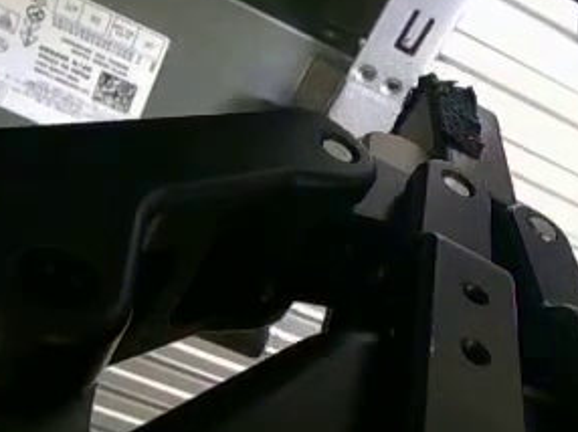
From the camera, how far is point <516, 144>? 39.1 centimetres
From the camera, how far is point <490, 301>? 9.0 centimetres
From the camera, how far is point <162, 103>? 22.6 centimetres
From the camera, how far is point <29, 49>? 22.2 centimetres
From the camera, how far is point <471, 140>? 13.5 centimetres
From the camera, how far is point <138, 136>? 9.5 centimetres
